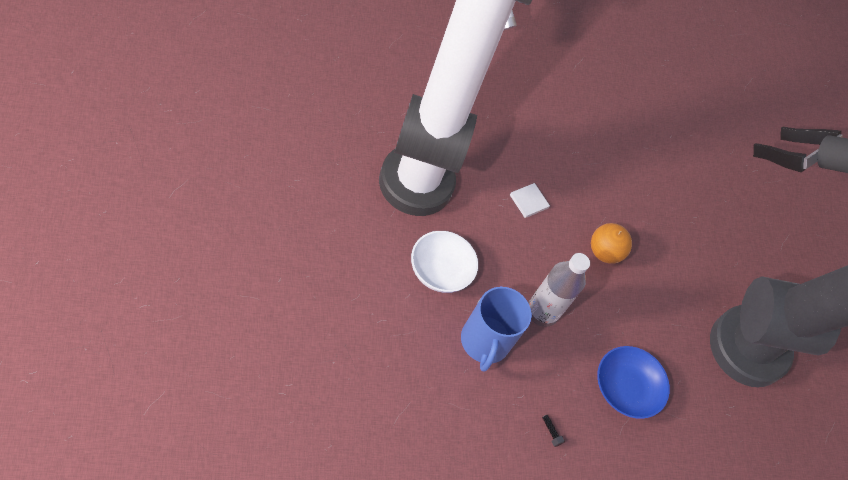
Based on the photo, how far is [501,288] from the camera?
1.541 metres

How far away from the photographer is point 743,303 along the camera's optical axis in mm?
1637

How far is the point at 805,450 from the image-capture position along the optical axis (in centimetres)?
164.7

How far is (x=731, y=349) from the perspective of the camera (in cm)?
167.0

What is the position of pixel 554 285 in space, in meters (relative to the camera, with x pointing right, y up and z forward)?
(0.207, -0.072, 1.546)

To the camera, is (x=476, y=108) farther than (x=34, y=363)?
Yes

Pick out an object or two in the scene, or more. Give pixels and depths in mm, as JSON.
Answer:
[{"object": "bottle", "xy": [559, 290], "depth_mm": 1544}, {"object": "mug", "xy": [502, 319], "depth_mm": 1623}]

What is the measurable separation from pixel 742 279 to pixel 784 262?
0.343 feet

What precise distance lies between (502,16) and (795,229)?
849 millimetres

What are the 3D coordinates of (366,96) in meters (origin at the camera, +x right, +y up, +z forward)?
(-0.107, 0.266, 1.807)

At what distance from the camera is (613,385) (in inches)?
63.91

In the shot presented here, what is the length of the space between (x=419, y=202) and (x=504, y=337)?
1.005ft

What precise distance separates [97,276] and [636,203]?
0.963m

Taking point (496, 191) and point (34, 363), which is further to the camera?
point (496, 191)

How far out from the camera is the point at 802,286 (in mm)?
1511

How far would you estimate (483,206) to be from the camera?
5.725 ft

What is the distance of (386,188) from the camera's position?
1.684m
